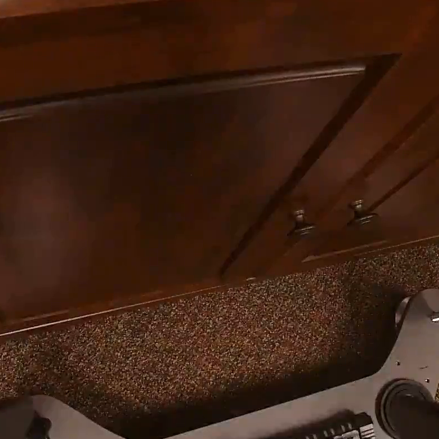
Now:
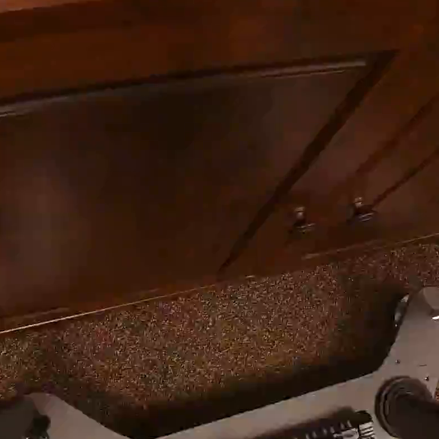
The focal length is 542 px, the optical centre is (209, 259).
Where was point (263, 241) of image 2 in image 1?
[263, 243]
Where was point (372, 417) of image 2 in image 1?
[372, 419]
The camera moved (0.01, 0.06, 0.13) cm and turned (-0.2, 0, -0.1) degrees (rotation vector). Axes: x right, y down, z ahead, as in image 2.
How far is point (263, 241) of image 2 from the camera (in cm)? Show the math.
In image 1: (263, 243)
Lens distortion: small
Without the rotation = (263, 243) rotated by (0.2, 0, 0.1) degrees = (263, 241)
Parallax in x = 263 - 263 = 0 px, too small to triangulate
Depth ~ 61.5 cm
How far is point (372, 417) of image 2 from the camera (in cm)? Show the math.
In image 1: (372, 419)
Lens distortion: small
Without the rotation = (372, 419) rotated by (0.2, 0, 0.1) degrees = (372, 417)
Parallax in x = 372 - 372 = 0 px, too small to triangulate
Depth ~ 83.2 cm
